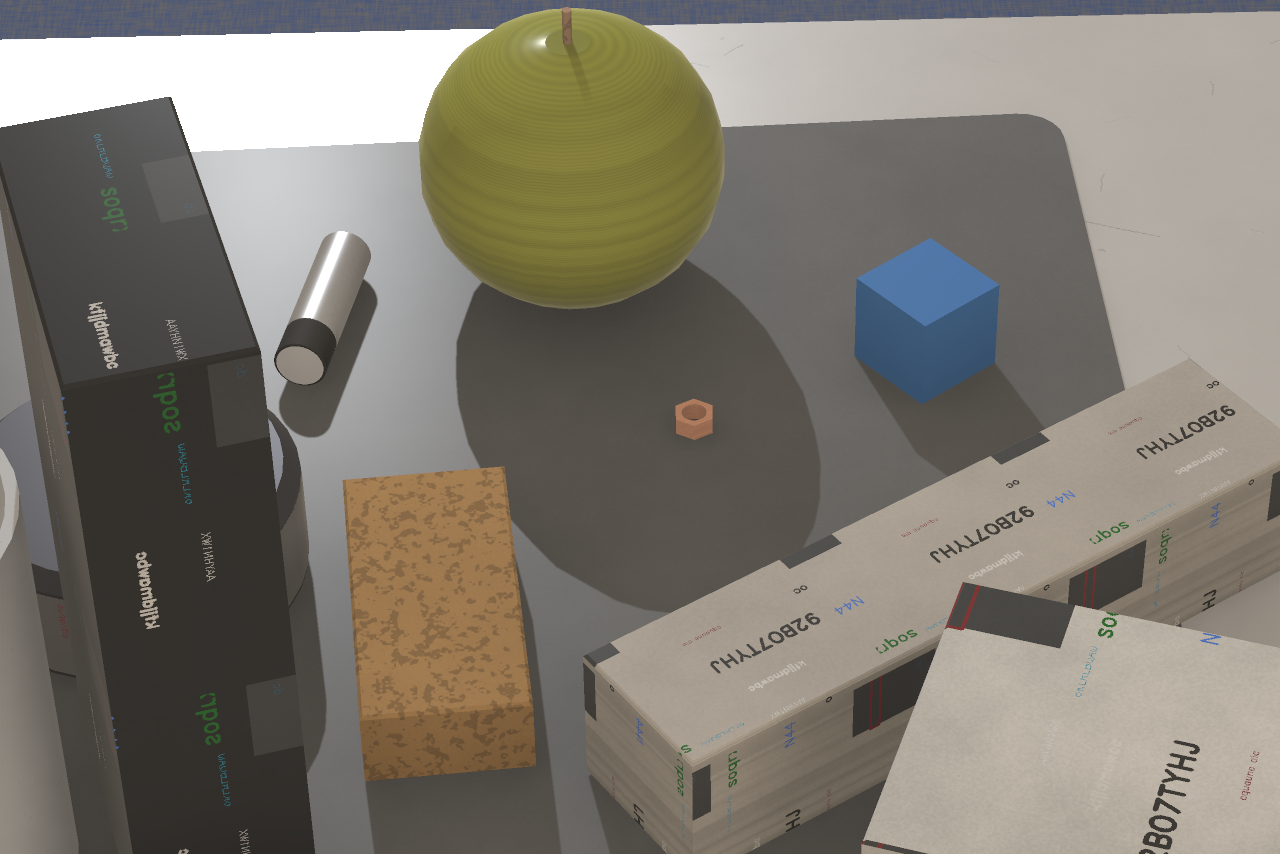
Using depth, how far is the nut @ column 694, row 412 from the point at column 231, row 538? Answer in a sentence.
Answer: Between the nut @ column 694, row 412 and the point at column 231, row 538, the distance is 24.3 cm.
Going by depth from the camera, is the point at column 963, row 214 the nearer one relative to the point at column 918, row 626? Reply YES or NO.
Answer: NO.
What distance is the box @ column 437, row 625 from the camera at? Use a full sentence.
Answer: The distance between the camera and the box @ column 437, row 625 comes out to 88.5 cm.
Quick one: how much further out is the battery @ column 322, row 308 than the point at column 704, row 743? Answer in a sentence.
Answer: With the point at column 704, row 743 set to zero depth, the battery @ column 322, row 308 sits at 16.1 cm.
